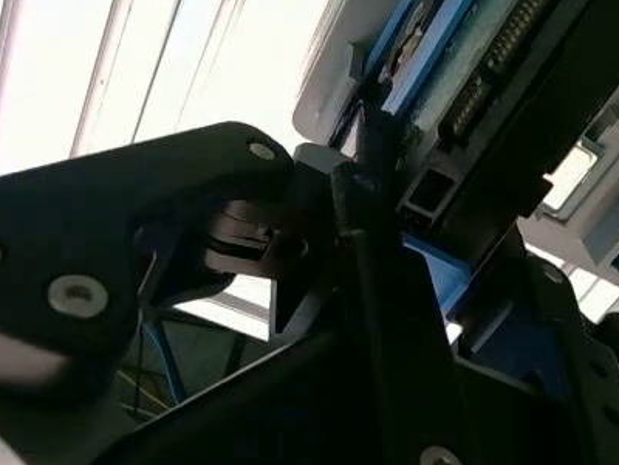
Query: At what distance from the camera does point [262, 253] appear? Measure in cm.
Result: approx. 11.5 cm
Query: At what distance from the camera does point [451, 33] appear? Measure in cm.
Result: approx. 13.7 cm
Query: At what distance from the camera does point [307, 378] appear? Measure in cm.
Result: approx. 8.2 cm
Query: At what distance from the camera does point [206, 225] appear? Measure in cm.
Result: approx. 10.9 cm
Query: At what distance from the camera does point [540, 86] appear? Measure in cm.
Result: approx. 9.9 cm
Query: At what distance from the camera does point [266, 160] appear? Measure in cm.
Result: approx. 11.3 cm
